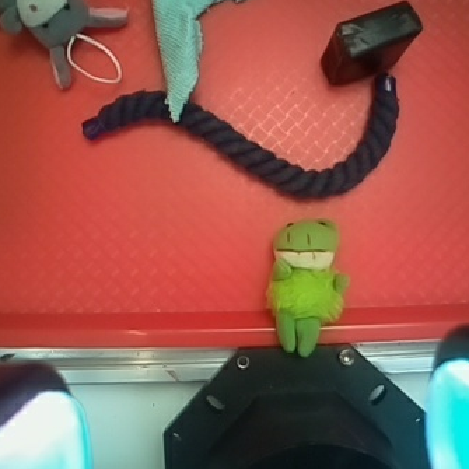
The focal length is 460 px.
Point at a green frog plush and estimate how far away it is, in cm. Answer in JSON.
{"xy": [307, 289], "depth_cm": 25.2}
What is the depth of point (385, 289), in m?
0.290
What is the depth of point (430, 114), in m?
0.299
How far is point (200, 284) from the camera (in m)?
0.289
